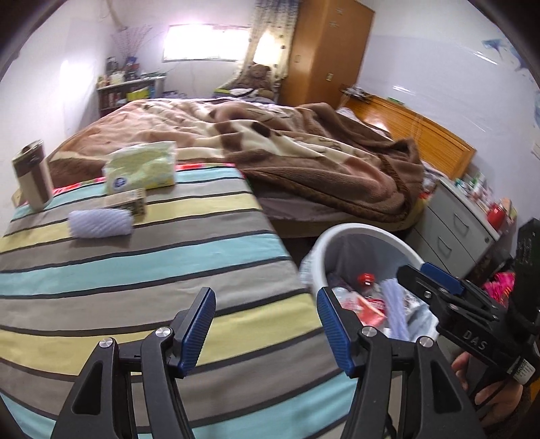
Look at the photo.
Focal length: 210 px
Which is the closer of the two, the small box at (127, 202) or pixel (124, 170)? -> The small box at (127, 202) is closer to the camera.
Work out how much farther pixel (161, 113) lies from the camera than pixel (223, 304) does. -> Roughly 25.9 inches farther from the camera.
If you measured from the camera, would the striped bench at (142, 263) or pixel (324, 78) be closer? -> It looks like the striped bench at (142, 263) is nearer.
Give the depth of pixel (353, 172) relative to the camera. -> Maybe 27.5 inches.
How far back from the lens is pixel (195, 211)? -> It's roughly 11.8 inches from the lens.
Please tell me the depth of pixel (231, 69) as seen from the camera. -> 73.3 inches or so.
